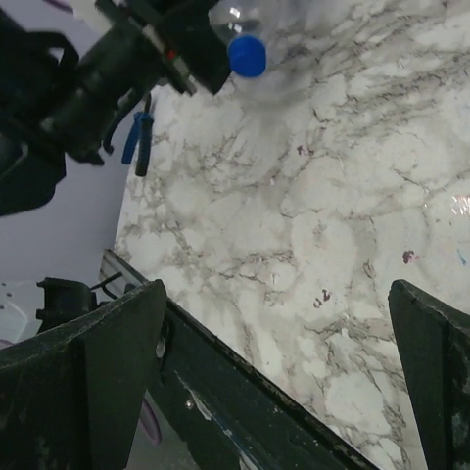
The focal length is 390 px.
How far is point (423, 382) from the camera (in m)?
0.111
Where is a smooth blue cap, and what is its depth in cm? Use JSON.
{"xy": [247, 51], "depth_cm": 30.0}
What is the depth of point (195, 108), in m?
0.541
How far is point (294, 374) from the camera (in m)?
0.322
